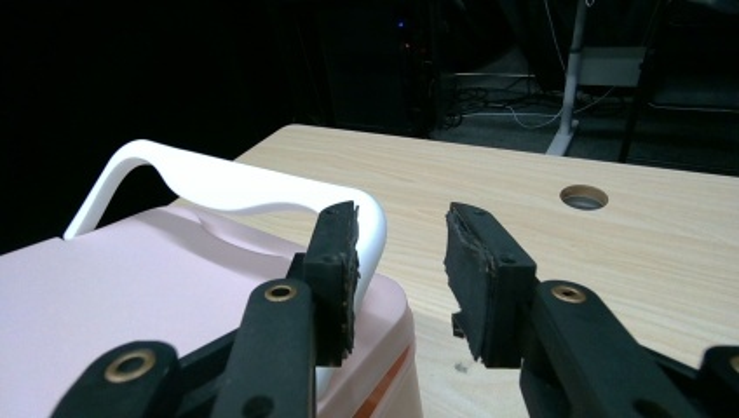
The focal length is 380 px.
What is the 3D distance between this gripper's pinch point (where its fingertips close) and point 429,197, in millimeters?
381

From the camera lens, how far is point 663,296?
12.57 inches

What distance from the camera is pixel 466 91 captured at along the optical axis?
2.310 m

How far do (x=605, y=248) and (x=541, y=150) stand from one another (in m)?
1.427

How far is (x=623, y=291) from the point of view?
33.0 centimetres

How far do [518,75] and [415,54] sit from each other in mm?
672

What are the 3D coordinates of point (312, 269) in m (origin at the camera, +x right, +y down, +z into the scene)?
(-0.011, 0.012, 0.074)

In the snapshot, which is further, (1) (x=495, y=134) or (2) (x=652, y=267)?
(1) (x=495, y=134)

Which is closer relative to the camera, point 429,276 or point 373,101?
point 429,276

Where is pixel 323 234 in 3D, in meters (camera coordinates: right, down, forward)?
(-0.010, 0.006, 0.086)

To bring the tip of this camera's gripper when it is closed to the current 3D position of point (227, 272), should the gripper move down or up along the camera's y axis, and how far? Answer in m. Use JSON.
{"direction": "down", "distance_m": 0.028}

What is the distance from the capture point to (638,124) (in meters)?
1.689

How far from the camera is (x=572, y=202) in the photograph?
44.3 centimetres

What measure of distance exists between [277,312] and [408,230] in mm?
383

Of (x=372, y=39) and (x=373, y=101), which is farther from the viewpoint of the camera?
(x=373, y=101)

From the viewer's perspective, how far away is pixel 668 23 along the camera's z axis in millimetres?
902

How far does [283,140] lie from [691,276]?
0.609 metres

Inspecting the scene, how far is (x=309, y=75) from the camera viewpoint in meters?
1.682

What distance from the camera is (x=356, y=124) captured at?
6.459 ft

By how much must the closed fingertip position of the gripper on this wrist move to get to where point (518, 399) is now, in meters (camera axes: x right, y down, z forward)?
(0.100, 0.133, 0.162)

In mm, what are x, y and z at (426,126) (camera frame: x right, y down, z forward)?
(301, -432, 1995)

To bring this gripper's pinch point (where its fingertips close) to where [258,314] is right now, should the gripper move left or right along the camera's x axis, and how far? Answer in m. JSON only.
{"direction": "left", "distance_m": 0.027}

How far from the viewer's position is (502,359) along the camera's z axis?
79 mm

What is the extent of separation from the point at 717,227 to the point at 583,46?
132.8 centimetres

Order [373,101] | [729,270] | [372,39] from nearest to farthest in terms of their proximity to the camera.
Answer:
1. [729,270]
2. [372,39]
3. [373,101]

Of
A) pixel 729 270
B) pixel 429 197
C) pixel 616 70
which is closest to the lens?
pixel 729 270

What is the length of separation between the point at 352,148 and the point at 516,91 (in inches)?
73.75
